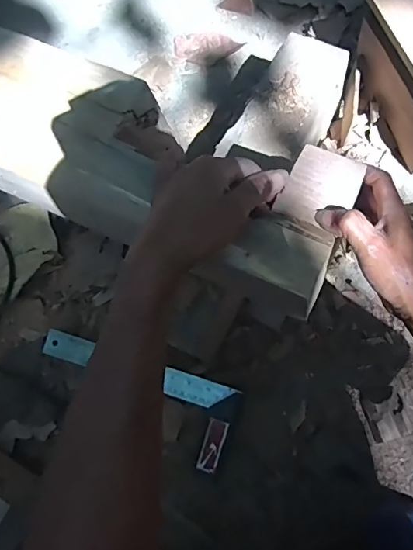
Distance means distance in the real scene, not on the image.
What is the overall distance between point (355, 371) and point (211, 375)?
0.206 m

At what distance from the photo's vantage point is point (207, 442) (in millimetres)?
626

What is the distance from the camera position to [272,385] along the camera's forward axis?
62.6 centimetres

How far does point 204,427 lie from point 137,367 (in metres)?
0.381

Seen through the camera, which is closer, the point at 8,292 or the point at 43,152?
the point at 43,152

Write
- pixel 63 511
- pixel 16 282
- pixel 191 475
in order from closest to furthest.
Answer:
pixel 63 511 < pixel 191 475 < pixel 16 282

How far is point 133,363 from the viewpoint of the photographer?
28.9 centimetres

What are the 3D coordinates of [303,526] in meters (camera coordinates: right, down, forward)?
(0.133, 0.328, 0.585)

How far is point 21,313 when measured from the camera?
2.413 ft

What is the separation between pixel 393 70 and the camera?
1.981ft

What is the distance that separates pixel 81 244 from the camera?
71.7 cm

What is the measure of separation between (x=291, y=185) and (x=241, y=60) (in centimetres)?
53.9

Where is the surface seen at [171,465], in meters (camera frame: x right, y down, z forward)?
(-0.040, 0.255, 0.631)

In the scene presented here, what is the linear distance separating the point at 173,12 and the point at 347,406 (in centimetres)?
78.6

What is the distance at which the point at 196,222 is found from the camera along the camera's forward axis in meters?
0.318

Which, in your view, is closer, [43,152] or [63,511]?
[63,511]

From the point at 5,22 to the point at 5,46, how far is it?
1.738ft

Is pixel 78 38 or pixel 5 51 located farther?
pixel 78 38

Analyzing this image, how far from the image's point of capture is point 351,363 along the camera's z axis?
61.2cm

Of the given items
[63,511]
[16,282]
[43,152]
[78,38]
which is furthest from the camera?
[78,38]

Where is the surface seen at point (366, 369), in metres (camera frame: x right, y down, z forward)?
(0.232, 0.135, 0.606)

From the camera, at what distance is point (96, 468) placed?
27.8 centimetres

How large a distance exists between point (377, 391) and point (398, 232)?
1.091 ft
